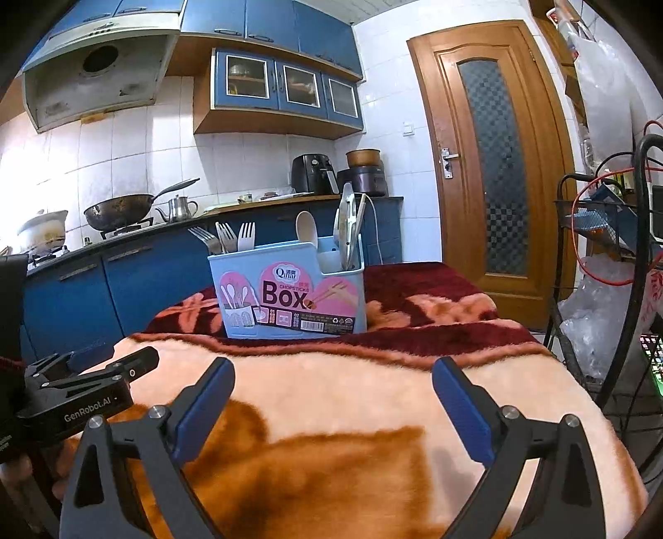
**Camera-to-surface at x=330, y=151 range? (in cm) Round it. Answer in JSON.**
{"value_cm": 175}

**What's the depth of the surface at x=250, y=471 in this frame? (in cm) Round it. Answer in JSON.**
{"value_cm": 12}

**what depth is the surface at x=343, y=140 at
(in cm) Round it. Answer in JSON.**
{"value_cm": 171}

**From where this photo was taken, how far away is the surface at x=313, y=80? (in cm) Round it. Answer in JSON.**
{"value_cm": 118}

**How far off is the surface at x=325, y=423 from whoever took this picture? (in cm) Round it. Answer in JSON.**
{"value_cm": 16}

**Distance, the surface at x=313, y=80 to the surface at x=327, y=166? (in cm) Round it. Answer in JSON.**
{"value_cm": 62}

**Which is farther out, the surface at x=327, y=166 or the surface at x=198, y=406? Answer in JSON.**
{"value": "surface at x=327, y=166"}

